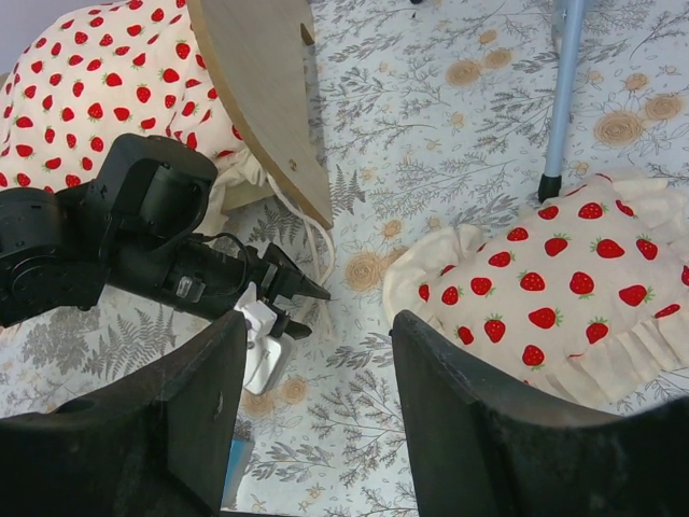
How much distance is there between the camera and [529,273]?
0.37 metres

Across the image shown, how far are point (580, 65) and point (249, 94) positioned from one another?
347 millimetres

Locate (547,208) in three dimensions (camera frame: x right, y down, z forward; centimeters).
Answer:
(16.9, -4.2, 39.8)

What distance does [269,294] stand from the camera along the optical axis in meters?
0.35

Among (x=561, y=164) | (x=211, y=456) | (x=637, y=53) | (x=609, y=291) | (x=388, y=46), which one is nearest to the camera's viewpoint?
(x=211, y=456)

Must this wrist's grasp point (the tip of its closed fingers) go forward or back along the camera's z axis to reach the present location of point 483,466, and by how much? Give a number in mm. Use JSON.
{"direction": "back", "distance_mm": 82}

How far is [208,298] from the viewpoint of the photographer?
1.178 ft

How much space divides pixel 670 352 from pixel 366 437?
252 millimetres

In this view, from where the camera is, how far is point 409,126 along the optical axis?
0.55 meters

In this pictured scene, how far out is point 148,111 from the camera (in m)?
0.51

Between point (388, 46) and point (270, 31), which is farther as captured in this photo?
point (388, 46)

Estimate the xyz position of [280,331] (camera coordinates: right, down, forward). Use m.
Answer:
(-0.043, 0.049, 0.310)

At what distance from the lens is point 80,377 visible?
1.946ft

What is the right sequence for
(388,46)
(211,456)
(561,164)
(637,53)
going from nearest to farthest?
1. (211,456)
2. (561,164)
3. (637,53)
4. (388,46)

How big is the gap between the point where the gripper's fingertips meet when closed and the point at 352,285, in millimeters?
347

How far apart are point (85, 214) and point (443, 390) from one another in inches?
11.90

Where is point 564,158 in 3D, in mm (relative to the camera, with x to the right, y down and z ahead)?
(213, -97, 463)

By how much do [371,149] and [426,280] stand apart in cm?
20.2

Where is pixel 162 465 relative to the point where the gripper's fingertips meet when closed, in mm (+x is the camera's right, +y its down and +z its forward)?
(-20, 13, -77)

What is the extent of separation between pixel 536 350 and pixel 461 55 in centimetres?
37.4

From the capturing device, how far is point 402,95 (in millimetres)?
573

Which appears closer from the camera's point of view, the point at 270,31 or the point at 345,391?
the point at 345,391

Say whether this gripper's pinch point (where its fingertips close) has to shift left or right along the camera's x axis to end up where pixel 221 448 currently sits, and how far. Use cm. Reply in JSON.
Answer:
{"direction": "left", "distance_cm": 2.2}

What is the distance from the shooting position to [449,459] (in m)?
0.09

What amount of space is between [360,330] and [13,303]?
298 mm

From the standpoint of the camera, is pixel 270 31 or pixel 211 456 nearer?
pixel 211 456

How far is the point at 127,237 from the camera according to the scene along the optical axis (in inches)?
12.73
